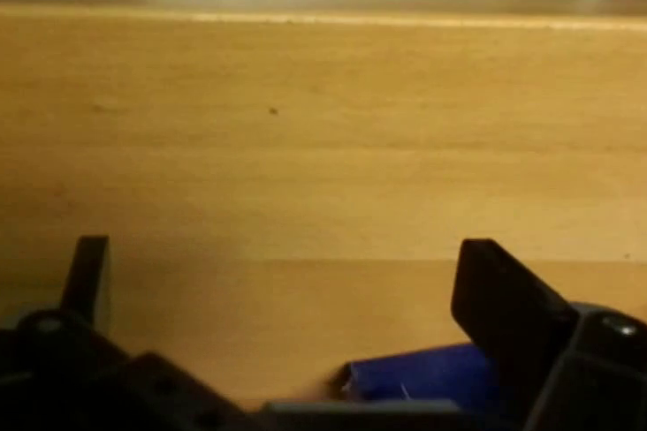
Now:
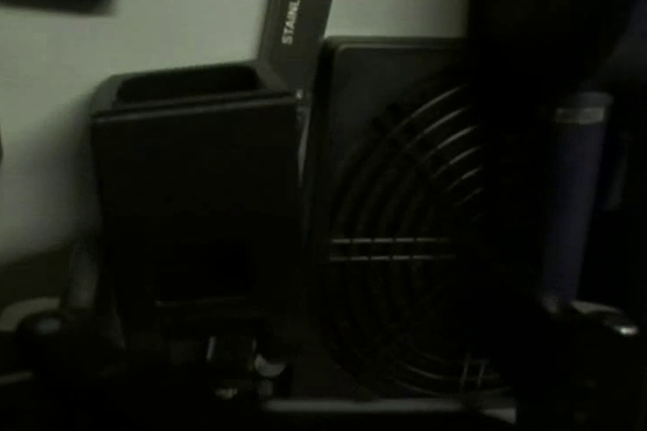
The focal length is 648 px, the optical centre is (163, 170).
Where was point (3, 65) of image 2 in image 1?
out of view
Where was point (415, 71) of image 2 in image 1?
out of view
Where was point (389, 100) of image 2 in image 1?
out of view
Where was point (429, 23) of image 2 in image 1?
out of view
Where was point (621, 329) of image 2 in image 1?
on the gripper
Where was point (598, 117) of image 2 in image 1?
out of view
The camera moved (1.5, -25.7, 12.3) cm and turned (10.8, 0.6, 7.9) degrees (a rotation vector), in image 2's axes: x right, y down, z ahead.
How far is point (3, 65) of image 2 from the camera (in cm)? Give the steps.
Match in image 1: out of view, so can't triangulate
Depth ≈ 17.6 cm
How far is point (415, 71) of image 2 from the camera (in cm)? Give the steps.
Match in image 1: out of view, so can't triangulate
Depth ≈ 18.3 cm
